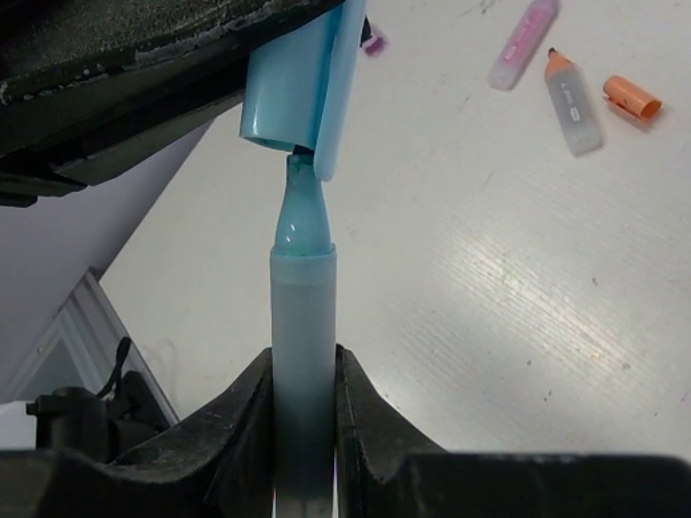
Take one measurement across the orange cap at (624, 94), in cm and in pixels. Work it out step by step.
Physical span: about 4.3 cm
Opposite edges: (604, 83), (655, 112)
Span in pixels = sqrt((655 - 604)^2 + (112 - 83)^2) = 59 px
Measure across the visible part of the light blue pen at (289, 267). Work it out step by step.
Physical span: about 8.4 cm
Opposite edges: (275, 503), (305, 26)
Span in pixels = sqrt((305 - 275)^2 + (503 - 26)^2) = 478 px
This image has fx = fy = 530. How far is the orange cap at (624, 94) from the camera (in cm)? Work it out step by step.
Depth = focal length * physical span / span in pixels = 530 * 4.3 / 59 = 38.6 cm
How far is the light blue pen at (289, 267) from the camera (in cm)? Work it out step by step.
Depth = focal length * physical span / span in pixels = 530 * 8.4 / 478 = 9.3 cm
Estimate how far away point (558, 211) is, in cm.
40.8
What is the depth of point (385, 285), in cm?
47.4
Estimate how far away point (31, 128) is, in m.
0.097
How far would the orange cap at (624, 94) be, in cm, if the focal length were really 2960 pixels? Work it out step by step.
Depth = focal length * physical span / span in pixels = 2960 * 4.3 / 59 = 215.7 cm
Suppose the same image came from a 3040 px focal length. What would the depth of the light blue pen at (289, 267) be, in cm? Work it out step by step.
Depth = focal length * physical span / span in pixels = 3040 * 8.4 / 478 = 53.4 cm
